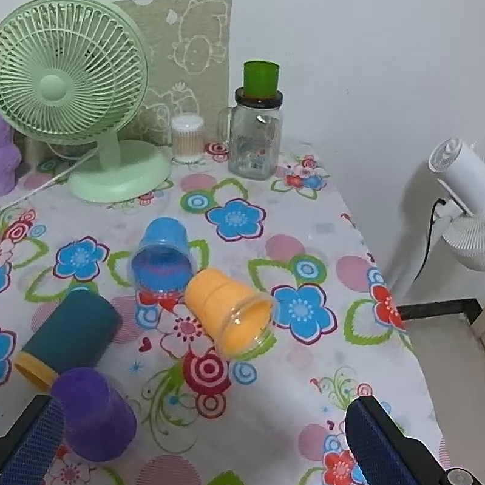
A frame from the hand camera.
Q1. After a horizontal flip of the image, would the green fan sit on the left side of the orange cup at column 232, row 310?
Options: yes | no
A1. no

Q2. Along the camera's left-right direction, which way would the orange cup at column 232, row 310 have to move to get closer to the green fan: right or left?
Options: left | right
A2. left

